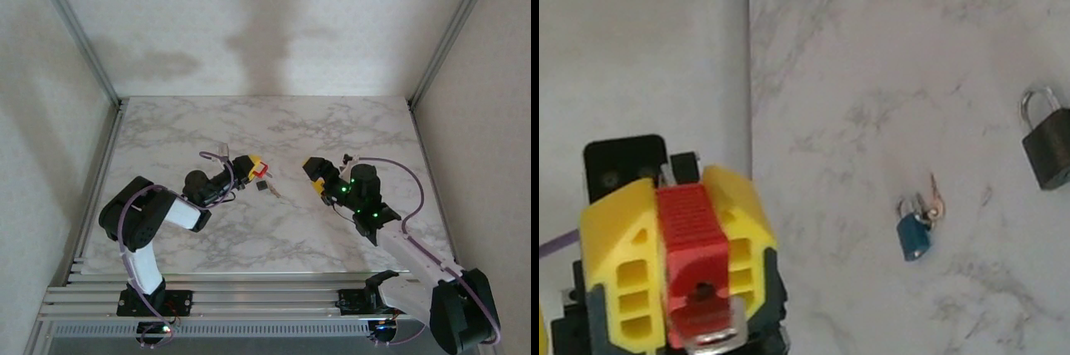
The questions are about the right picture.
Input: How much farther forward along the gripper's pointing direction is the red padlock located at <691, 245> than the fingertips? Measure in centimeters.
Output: Moving straight along its axis, the tool tip reaches the level of the red padlock located at <691, 245> after 8.6 centimeters.
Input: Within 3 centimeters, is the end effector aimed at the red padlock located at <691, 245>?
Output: no
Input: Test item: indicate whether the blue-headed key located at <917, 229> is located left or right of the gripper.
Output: From the hand's current position, the blue-headed key located at <917, 229> is to the right.
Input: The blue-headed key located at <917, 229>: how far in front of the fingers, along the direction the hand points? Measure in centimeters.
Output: The axial distance from the jaws to the blue-headed key located at <917, 229> is 25.3 centimeters.
